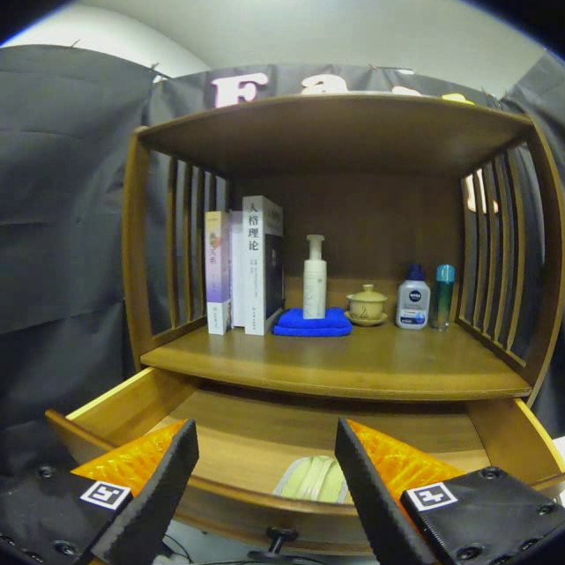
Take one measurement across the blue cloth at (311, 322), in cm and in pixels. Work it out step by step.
Actual span ≈ 12.4 cm
Edge pixels: (277, 322), (349, 322)
Span in pixels = 349 − 277 = 72 px
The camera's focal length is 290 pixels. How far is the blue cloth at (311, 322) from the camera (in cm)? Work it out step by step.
Distance = focal length × actual span ÷ span in pixels = 290 × 12.4 ÷ 72 = 49.9 cm
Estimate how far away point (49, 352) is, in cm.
67.1
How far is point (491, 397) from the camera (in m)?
0.248
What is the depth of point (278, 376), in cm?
32.9
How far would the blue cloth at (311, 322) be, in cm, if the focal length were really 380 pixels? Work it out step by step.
Distance = focal length × actual span ÷ span in pixels = 380 × 12.4 ÷ 72 = 65.4 cm
